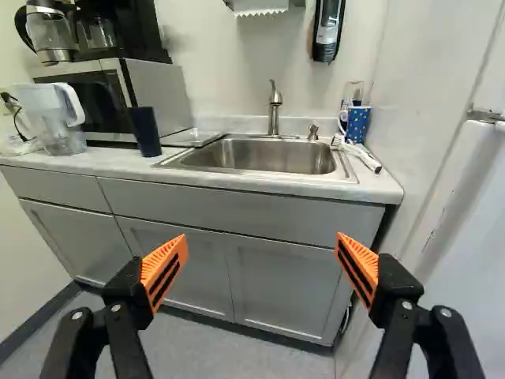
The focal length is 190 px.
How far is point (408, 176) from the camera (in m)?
0.431
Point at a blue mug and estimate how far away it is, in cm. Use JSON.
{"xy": [357, 114], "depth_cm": 76.2}
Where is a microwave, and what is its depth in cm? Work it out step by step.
Position in the image: (111, 86)
Edge pixels: (106, 59), (115, 140)
Size in pixels = √((115 - 106)² + (140 - 59)²) = 81 px
Physical size ≈ 30.0 cm
Distance from the camera = focal length · physical size / size in pixels = 190 · 30.0 / 81 = 70.4 cm
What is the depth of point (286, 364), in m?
0.816
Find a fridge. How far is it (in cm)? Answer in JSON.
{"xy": [437, 134], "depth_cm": 34.3}
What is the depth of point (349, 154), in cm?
68.5
